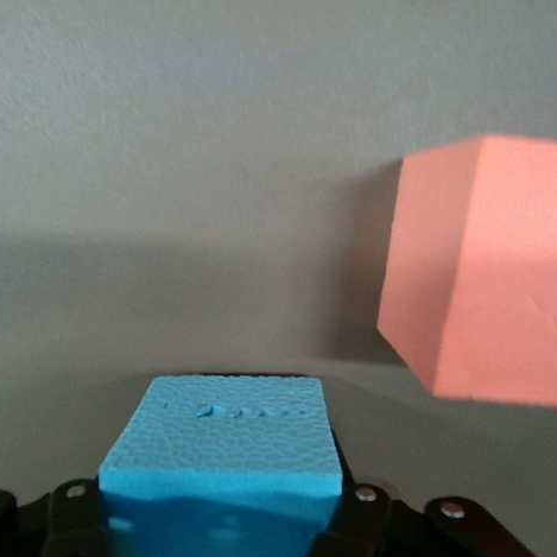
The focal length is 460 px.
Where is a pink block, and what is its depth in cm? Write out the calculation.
Location: (511, 299)
Endpoints: (505, 400), (528, 139)
Size in pixels = √((528 - 505)² + (400 - 139)²) = 262 px
Actual size ≈ 6.0 cm
Distance = focal length × actual size / size in pixels = 460 × 6.0 / 262 = 10.5 cm
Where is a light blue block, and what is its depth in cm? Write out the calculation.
Location: (220, 472)
Endpoints: (100, 472), (341, 472)
Size in pixels = 341 - 100 = 241 px
Actual size ≈ 5.9 cm
Distance = focal length × actual size / size in pixels = 460 × 5.9 / 241 = 11.3 cm
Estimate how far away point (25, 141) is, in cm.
15.6
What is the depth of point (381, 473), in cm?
17.9
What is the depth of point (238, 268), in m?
0.16
